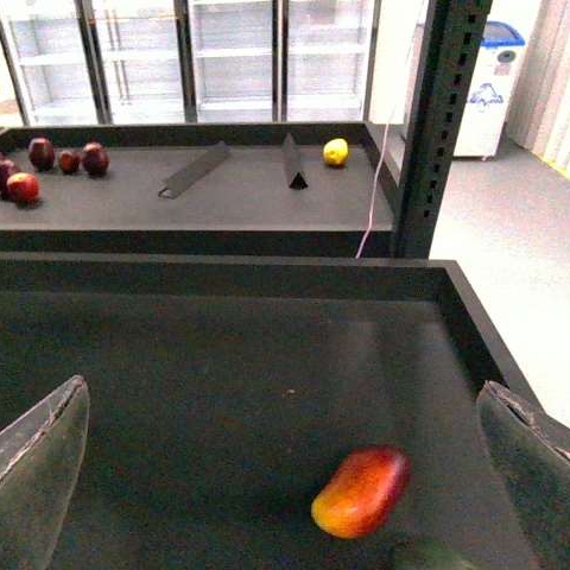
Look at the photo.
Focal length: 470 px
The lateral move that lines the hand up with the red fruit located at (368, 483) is 115 mm to the right.
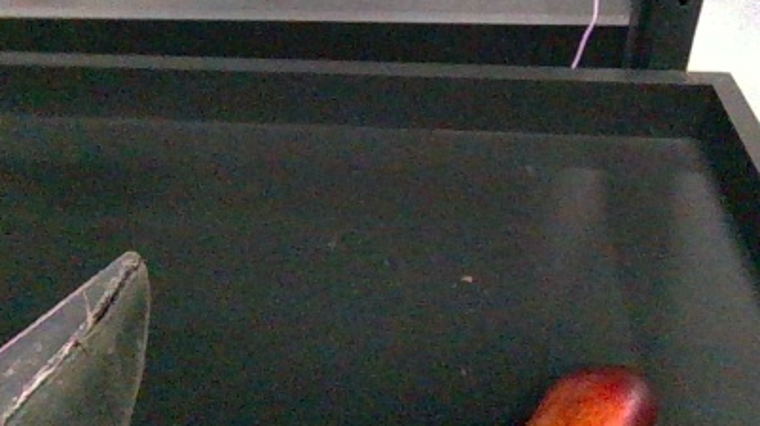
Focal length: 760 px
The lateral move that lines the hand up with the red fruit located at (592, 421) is 113 mm to the right.
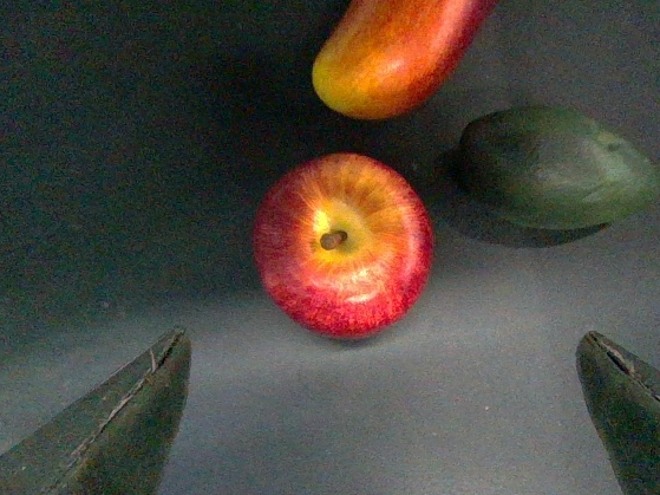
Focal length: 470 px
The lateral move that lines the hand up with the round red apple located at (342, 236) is 9 mm to the left.
